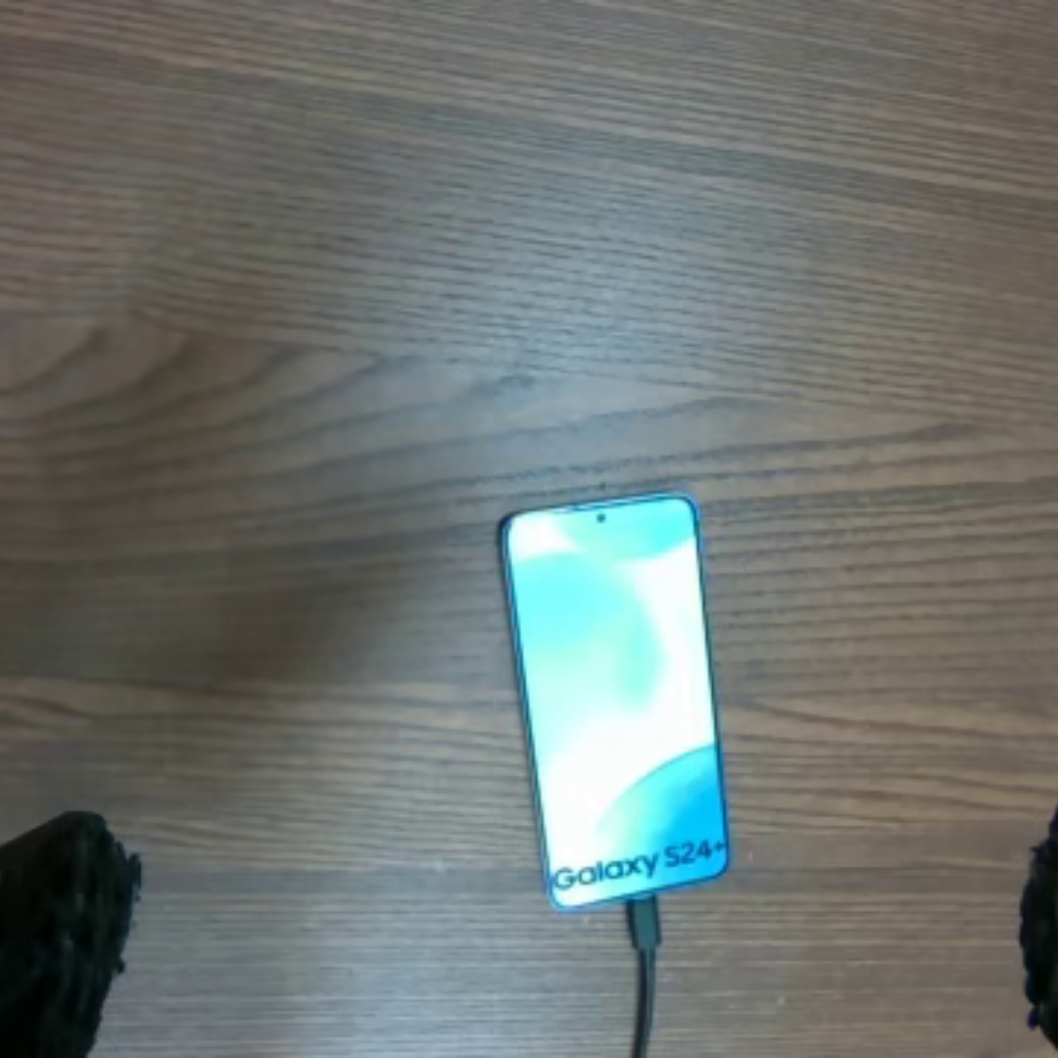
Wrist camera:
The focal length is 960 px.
Question: How long is the phone at pixel (603,574) in actual size?
Answer: about 6.2 in

Question: How far is the phone at pixel (603,574) from me, looking through this camera?
Answer: about 14.2 in

Question: How wide do my fingers need to spread to hold the phone at pixel (603,574)?
Answer: about 2.9 in

